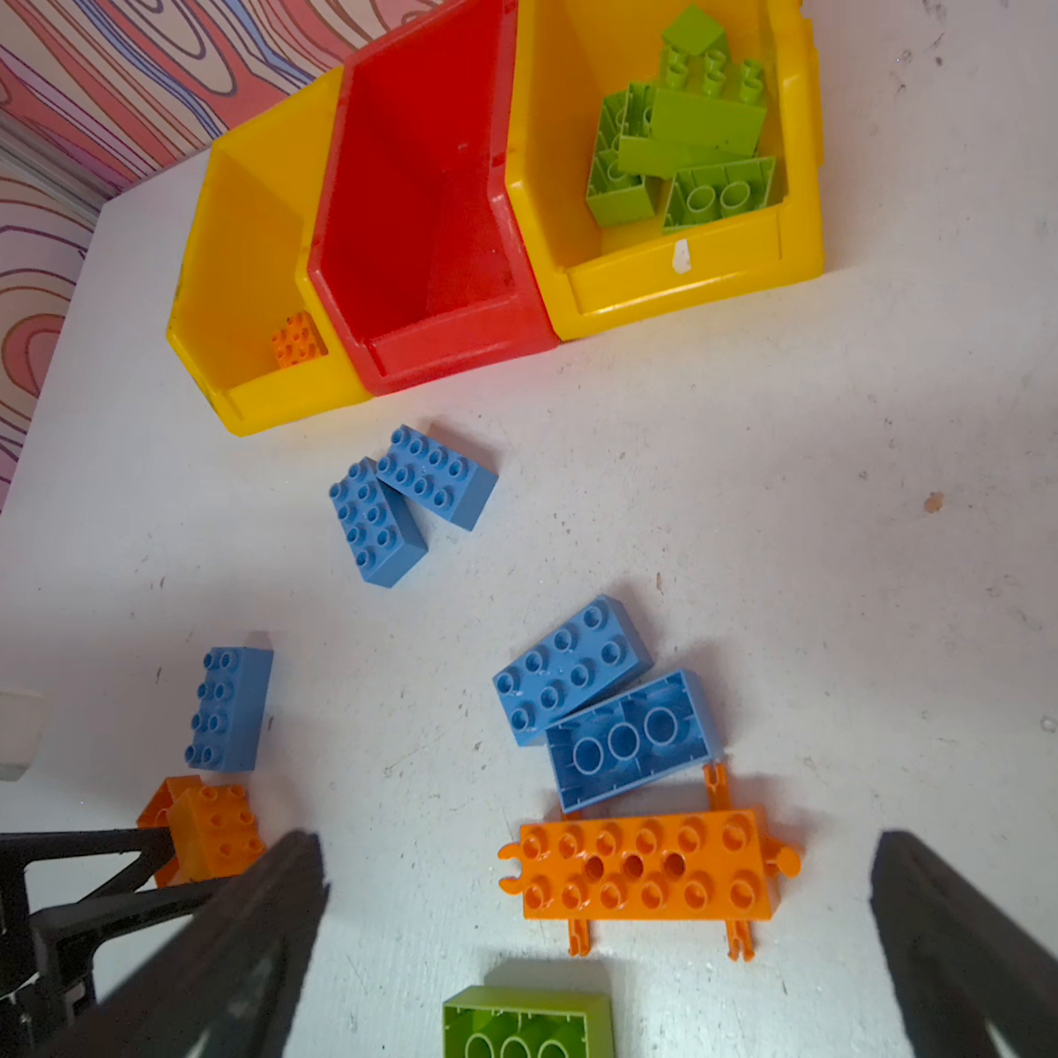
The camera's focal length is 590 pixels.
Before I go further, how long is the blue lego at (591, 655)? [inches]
2.6 inches

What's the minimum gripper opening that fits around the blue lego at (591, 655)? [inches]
1.3 inches

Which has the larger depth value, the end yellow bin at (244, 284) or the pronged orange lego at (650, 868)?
the end yellow bin

